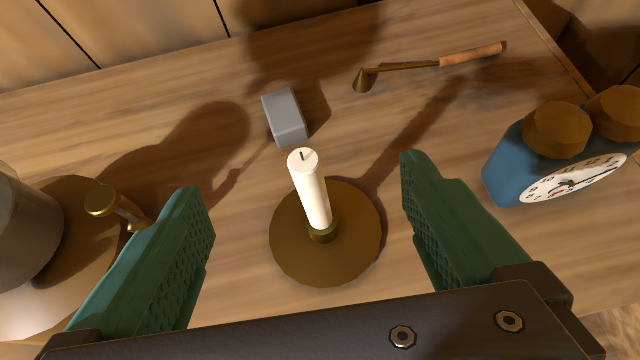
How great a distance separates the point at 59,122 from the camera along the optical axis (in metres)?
0.468

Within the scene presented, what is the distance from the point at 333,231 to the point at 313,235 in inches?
0.76

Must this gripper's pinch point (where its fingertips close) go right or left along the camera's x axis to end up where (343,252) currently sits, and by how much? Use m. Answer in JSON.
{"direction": "right", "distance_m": 0.031}

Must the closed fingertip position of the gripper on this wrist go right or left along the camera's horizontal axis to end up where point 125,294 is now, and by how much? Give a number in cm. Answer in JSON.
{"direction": "left", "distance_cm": 4.6}

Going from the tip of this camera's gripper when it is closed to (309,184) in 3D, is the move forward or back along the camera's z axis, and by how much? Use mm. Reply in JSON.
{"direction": "forward", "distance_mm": 78}

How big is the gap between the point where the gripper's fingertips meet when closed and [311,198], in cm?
9.9

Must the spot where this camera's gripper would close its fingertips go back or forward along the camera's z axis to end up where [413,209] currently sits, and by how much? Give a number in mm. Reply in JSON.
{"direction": "back", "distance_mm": 20}

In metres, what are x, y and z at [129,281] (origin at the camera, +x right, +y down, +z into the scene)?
(-0.054, 0.029, 0.097)

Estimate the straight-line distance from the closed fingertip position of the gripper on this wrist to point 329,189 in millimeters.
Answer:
216

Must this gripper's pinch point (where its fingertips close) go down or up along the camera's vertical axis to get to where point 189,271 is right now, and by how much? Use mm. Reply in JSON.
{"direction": "down", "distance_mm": 27}

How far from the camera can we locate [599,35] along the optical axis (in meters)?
0.596

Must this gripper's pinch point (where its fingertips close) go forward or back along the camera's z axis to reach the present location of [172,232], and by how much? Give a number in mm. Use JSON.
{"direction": "back", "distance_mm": 35}

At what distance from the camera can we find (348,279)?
12.77 inches

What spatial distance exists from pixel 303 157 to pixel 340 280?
0.154 m

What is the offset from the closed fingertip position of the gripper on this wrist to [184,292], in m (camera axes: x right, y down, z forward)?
(-0.040, 0.032, -0.033)

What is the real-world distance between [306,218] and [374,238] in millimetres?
72

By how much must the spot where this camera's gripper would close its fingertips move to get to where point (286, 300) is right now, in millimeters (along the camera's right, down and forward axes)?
(-25, 109, 177)

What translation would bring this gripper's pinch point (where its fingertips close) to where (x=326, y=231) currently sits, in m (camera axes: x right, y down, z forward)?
(0.014, 0.040, 0.162)

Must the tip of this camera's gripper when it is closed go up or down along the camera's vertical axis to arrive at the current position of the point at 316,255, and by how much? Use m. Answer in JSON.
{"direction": "down", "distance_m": 0.067}

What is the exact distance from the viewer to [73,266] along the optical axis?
0.292 m
